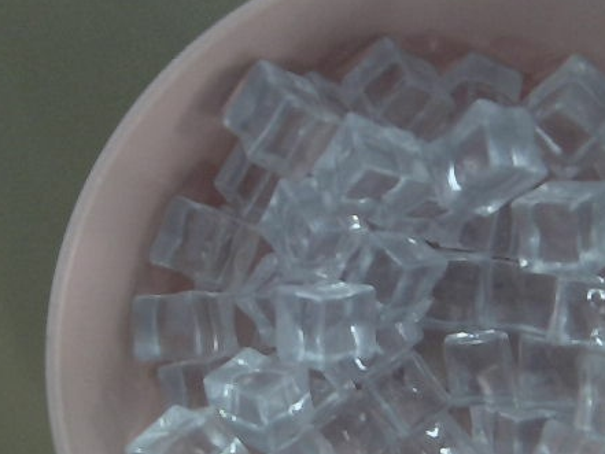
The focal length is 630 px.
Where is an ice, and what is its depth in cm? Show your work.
Pixel: (321, 321)
Edges: (274, 327), (376, 323)
Apparent span = √((376 - 274)² + (327 - 323)²) = 102 px
Real span ≈ 2.9 cm
Depth = focal length × real span / apparent span = 630 × 2.9 / 102 = 17.9 cm
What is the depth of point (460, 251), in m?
0.188
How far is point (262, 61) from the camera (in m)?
0.163
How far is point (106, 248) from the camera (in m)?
0.166
